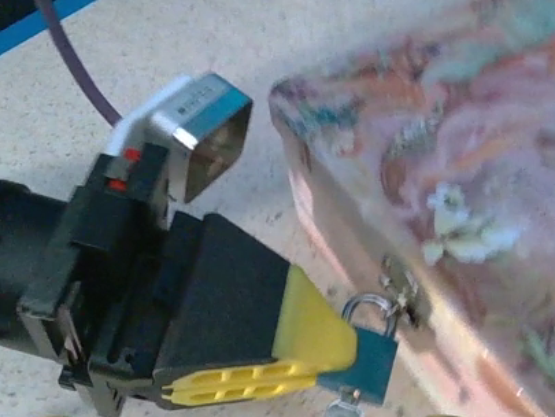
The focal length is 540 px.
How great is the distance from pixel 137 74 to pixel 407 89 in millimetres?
290

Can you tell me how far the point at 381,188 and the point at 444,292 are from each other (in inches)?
2.01

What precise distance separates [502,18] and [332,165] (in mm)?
124

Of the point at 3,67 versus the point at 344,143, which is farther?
the point at 3,67

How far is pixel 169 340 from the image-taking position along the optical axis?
16.1 centimetres

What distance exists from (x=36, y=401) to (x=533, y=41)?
0.987 feet

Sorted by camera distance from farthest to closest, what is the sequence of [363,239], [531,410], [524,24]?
[524,24] → [363,239] → [531,410]

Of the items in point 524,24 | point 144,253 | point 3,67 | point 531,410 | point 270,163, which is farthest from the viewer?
point 3,67

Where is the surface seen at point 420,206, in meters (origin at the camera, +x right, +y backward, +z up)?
(0.052, -0.203, 0.000)

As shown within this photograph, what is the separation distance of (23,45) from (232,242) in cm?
47.9

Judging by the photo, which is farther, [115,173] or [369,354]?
[369,354]

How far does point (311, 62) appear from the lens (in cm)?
43.2

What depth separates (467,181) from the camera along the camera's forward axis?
20.7 cm

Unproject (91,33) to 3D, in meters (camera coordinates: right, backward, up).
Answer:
(-0.188, -0.540, 0.176)

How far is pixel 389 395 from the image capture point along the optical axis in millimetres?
242

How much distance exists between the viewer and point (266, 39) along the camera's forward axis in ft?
1.536

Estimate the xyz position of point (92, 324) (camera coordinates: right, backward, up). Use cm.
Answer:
(-5.8, -16.4, -3.7)

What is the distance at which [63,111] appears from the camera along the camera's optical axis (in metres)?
0.451

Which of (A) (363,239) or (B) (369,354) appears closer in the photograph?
(B) (369,354)

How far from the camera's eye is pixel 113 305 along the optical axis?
0.545 ft

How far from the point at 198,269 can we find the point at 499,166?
0.121 meters

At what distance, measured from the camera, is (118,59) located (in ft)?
1.616

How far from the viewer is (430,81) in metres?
0.251
